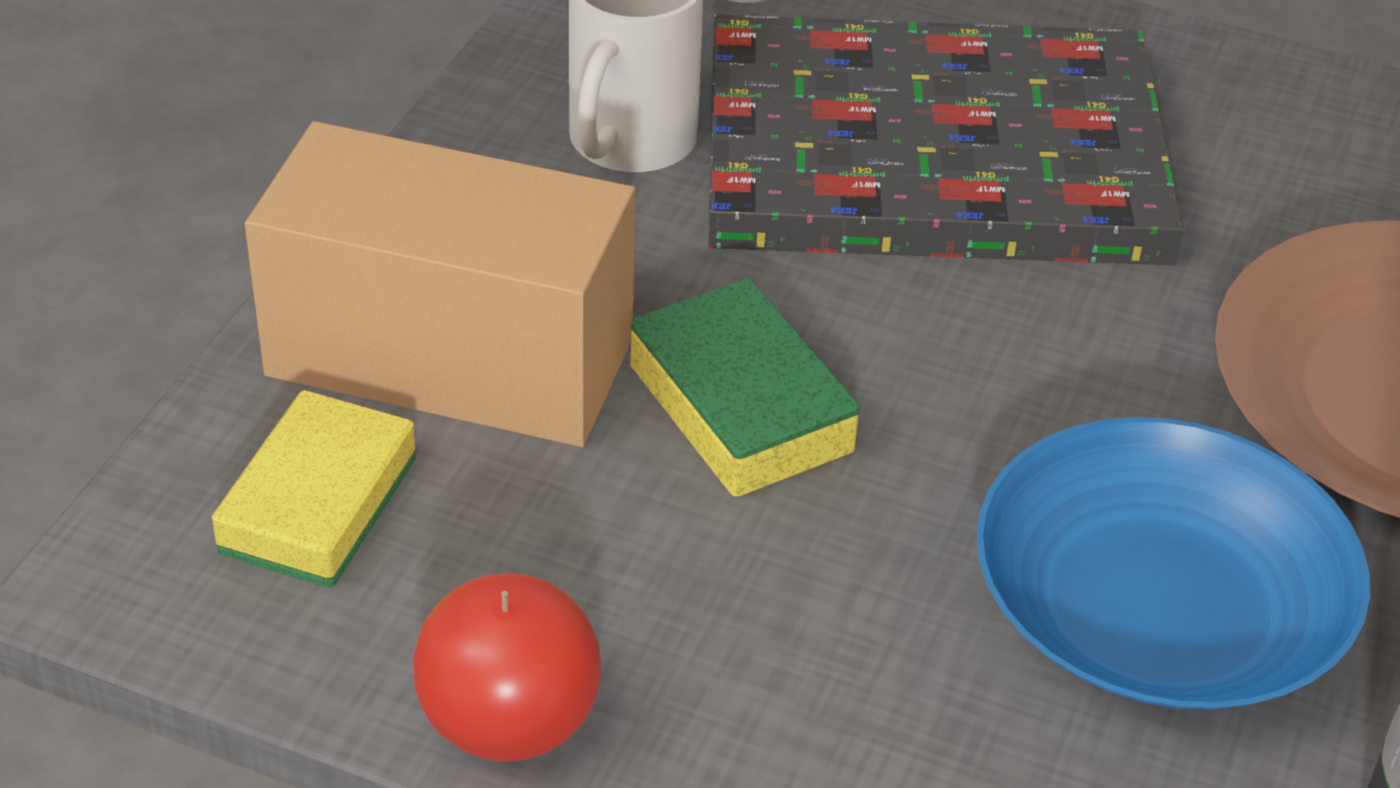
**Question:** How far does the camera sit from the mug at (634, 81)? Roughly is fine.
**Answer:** The depth of the mug at (634, 81) is 1.3 m.

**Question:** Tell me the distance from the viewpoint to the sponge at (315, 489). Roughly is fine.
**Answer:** The picture puts the sponge at (315, 489) at a depth of 1.1 m.

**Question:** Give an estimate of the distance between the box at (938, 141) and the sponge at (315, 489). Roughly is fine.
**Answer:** The 3D distance between the box at (938, 141) and the sponge at (315, 489) comes to 0.4 m.

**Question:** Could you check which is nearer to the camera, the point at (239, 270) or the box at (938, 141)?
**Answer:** In the comparison between the point at (239, 270) and the box at (938, 141), the closer to the camera is the box at (938, 141).

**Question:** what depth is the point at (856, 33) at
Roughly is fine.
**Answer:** Along the camera's viewing axis, the point at (856, 33) is 1.4 m out.

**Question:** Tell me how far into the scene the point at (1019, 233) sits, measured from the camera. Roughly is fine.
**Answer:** The distance between the lens and the point at (1019, 233) is 1.2 m.

